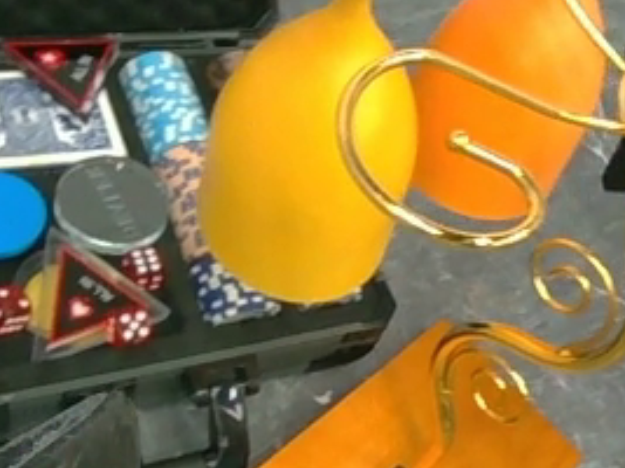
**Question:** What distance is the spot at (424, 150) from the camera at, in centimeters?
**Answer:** 43.0 centimeters

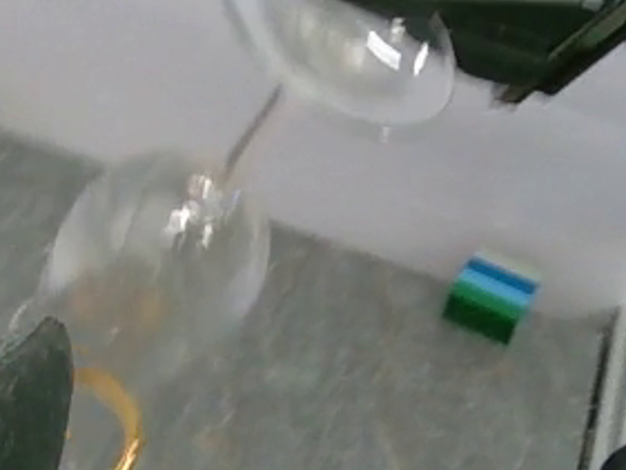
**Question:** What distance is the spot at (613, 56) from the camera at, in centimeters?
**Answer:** 75.1 centimeters

